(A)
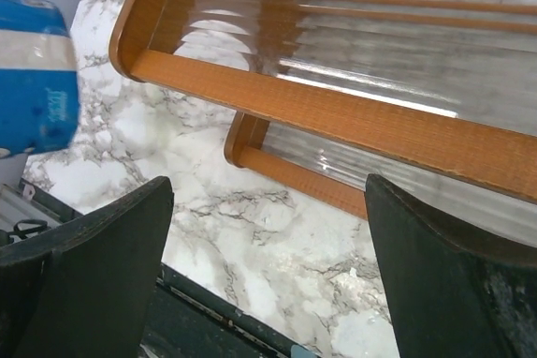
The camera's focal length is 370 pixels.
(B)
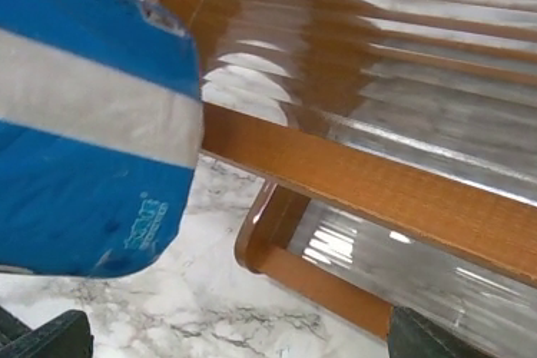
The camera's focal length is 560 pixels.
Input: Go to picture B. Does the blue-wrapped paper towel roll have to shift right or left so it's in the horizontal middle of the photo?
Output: Right.
